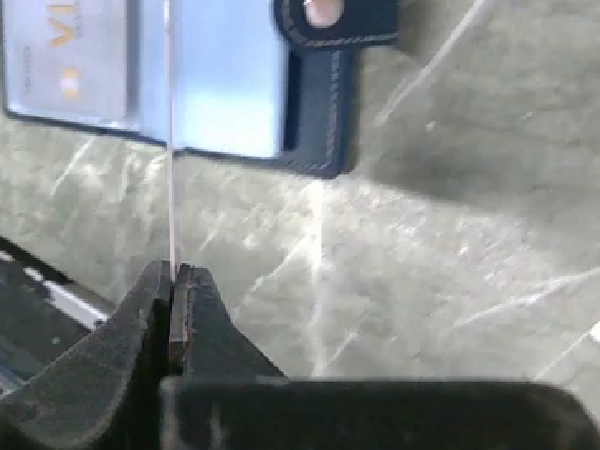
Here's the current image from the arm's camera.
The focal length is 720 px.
**Estimate the distance that separates the spot at pixel (384, 197) and the spot at pixel (204, 210). Use cm.**
~6.9 cm

**Estimate the distance that separates the spot at pixel (577, 311) and the spot at pixel (276, 177). Use cm.**
~9.5 cm

**Estimate the distance that separates the spot at pixel (419, 288) and the spot at pixel (466, 315). Use cm.**
~1.5 cm

**Tell me: the spot at pixel (276, 177) or the spot at pixel (577, 311), which is nearer the camera?**
the spot at pixel (577, 311)

